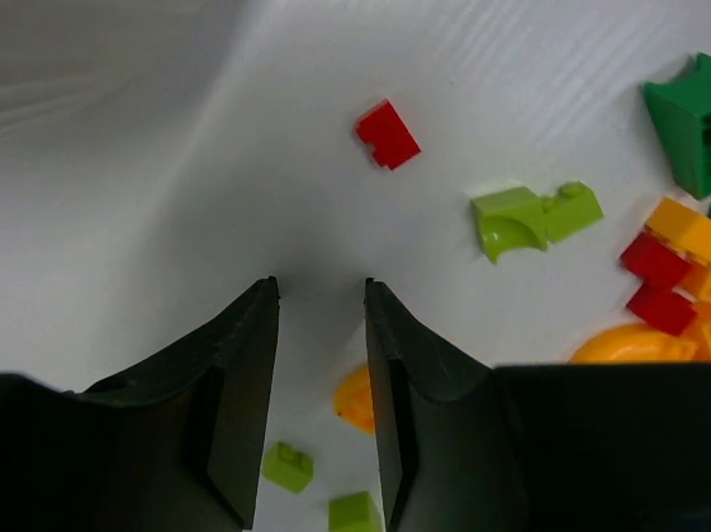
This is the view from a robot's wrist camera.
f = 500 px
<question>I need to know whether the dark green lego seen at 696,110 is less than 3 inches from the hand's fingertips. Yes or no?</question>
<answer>No</answer>
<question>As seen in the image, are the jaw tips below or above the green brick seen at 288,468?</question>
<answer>Above</answer>
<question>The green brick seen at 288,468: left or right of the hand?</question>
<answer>left</answer>
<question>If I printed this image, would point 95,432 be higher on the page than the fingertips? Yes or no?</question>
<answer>No</answer>
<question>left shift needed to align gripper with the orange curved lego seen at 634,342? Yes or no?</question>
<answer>No</answer>
